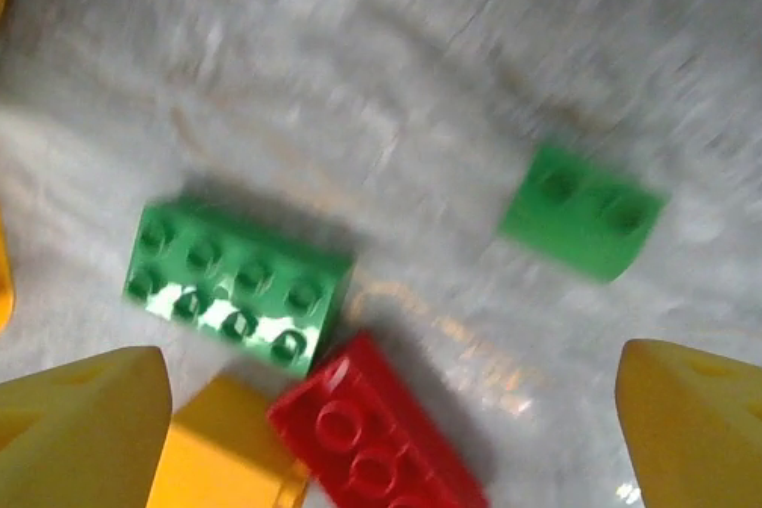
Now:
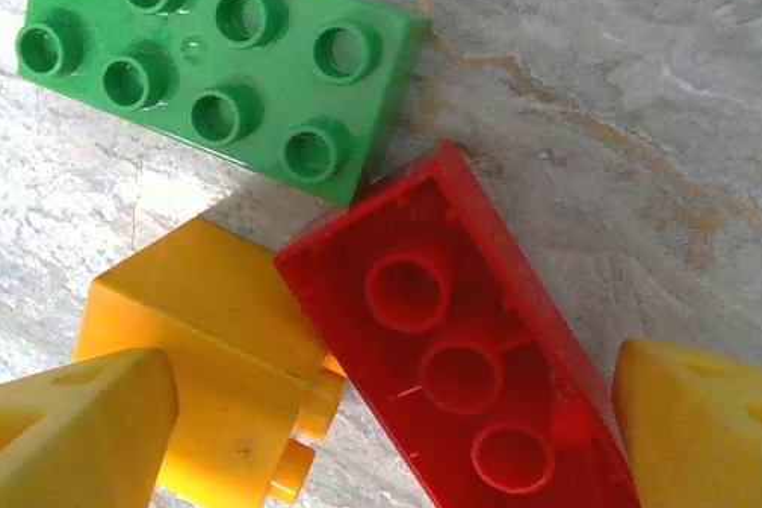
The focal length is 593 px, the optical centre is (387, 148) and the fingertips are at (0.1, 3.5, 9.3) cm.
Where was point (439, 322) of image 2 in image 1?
[356, 445]
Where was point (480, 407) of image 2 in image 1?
[384, 493]
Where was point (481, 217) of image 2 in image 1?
[380, 381]
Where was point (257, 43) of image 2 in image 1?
[256, 289]
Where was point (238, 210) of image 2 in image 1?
[245, 371]
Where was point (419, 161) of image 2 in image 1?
[343, 352]
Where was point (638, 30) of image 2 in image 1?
[467, 274]
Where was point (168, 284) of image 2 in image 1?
[206, 420]
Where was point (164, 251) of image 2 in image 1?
[204, 398]
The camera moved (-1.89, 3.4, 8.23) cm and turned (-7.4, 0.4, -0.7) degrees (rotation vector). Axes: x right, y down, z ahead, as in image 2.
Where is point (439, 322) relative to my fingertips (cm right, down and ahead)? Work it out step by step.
Same point in image 1: (356, 445)
Lens distortion: small
Corrected for the turn = (356, 445) rotated by (7.4, -0.4, 0.7) degrees = (351, 354)
Parallax in x = 351 - 439 = -88 px
Pixels from centre = 351 - 387 = -36 px
Depth = (focal length · move right - pixels from centre · move ahead) / parallax = (593 · (-1.89) - (-36) · 8.23) / (-88) = (-1120.77 - (-296.28)) / (-88) = -824.49 / (-88) = 9.4 cm
Right of the camera = (x - centre x) · depth / focal length = (439 - 387) · 9.4 / 593 = 0.8 cm
Down from the camera = (y - centre y) · depth / focal length = (322 - 148) · 9.4 / 593 = 2.8 cm
From the fingertips = (right, down, depth) - fingertips = (0.8, 2.8, 9.4) - (0.1, 3.5, 9.3) = (0.7, -0.7, 0.1) cm
Between the fingers? yes
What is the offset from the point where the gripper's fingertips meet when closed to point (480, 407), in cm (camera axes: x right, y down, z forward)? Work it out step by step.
Same point in image 1: (384, 493)
Lens distortion: small
Corrected for the turn = (384, 493) rotated by (7.4, -0.4, 0.7) degrees = (377, 397)
Parallax in x = 377 - 480 = -103 px
Pixels from centre = 377 - 387 = -10 px
Depth = (focal length · move right - pixels from centre · move ahead) / parallax = (593 · (-1.89) - (-10) · 8.23) / (-103) = (-1120.77 - (-82.3)) / (-103) = -1038.47 / (-103) = 10.1 cm
Right of the camera = (x - centre x) · depth / focal length = (480 - 387) · 10.1 / 593 = 1.6 cm
Down from the camera = (y - centre y) · depth / focal length = (407 - 148) · 10.1 / 593 = 4.4 cm
From the fingertips = (right, down, depth) - fingertips = (1.6, 4.4, 10.1) - (0.1, 3.5, 9.3) = (1.5, 0.9, 0.8) cm
Between the fingers? maybe
